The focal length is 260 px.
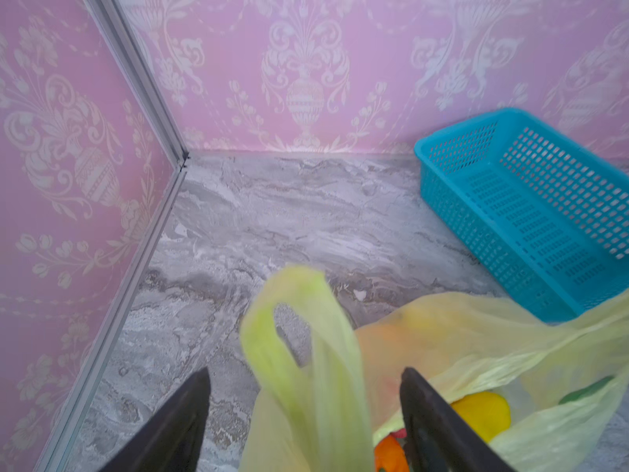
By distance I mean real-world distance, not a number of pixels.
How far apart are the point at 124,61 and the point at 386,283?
0.603 metres

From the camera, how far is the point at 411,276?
0.460 metres

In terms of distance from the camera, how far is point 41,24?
33.5 cm

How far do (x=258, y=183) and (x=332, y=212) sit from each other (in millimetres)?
176

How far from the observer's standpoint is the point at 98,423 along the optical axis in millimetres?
346

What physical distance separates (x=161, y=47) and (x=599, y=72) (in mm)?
798

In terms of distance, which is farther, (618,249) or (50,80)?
(618,249)

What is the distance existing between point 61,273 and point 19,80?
24.6 cm

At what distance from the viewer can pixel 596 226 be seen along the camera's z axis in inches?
18.60

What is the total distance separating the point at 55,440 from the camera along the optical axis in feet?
1.173

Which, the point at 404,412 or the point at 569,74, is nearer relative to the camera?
the point at 404,412

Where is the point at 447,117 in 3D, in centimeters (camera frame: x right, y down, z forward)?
(27.8, -23.5, 56.5)

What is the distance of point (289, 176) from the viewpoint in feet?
1.923

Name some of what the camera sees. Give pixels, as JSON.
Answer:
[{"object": "handle strip", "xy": [332, 339]}]

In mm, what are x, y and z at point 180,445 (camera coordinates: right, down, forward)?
(-36, 52, 70)

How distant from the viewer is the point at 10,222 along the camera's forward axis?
313mm

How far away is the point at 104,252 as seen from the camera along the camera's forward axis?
460 millimetres

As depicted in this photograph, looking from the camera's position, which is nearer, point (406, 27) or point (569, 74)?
point (406, 27)
